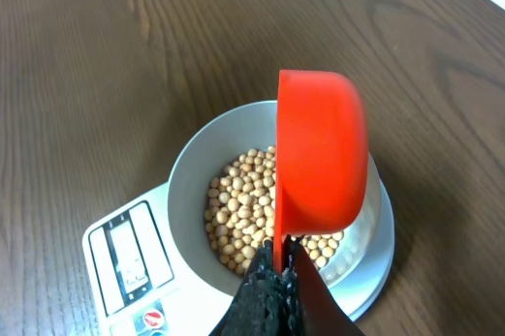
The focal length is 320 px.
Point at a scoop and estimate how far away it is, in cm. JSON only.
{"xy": [323, 150], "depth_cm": 9.1}
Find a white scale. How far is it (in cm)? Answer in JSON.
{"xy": [154, 300], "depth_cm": 21.7}
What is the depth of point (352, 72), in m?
0.315
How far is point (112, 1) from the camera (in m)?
0.408
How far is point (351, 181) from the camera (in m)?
0.091
